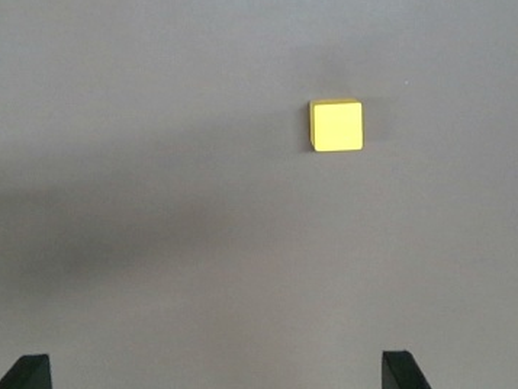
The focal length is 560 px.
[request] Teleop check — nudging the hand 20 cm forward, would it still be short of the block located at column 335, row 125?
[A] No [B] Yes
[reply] B
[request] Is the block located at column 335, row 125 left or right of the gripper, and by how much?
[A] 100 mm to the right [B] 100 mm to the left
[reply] A
